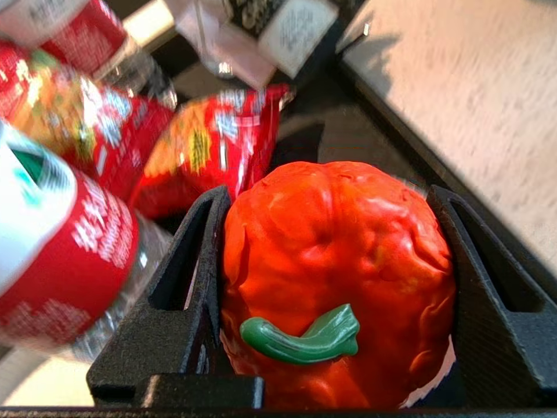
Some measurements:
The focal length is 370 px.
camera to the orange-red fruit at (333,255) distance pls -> Maybe 83 millimeters.
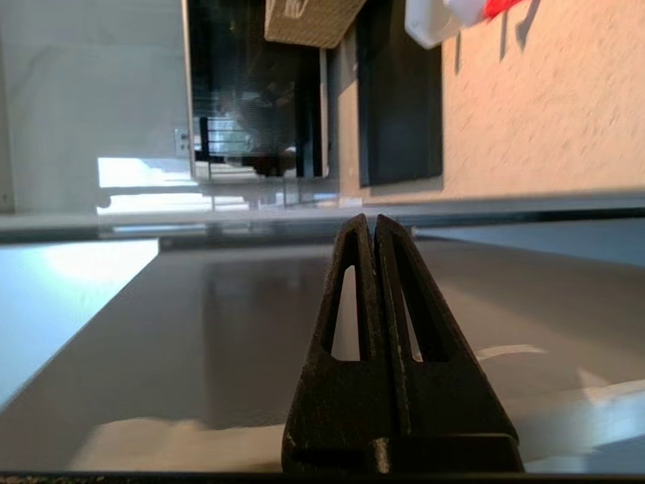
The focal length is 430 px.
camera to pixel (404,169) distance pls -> Maybe 620 millimeters.
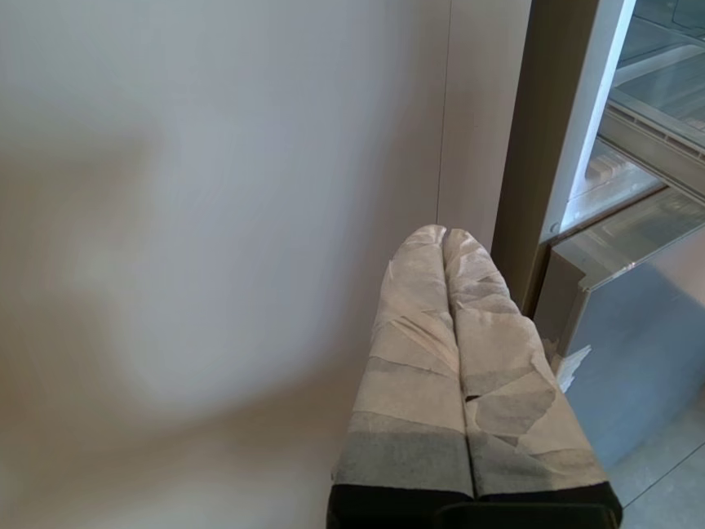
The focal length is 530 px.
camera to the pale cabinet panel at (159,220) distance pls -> Maybe 286 millimeters.
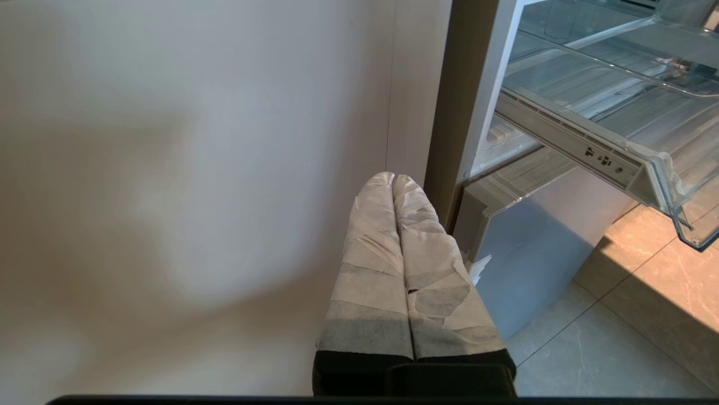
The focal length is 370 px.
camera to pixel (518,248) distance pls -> Maybe 598 millimeters.
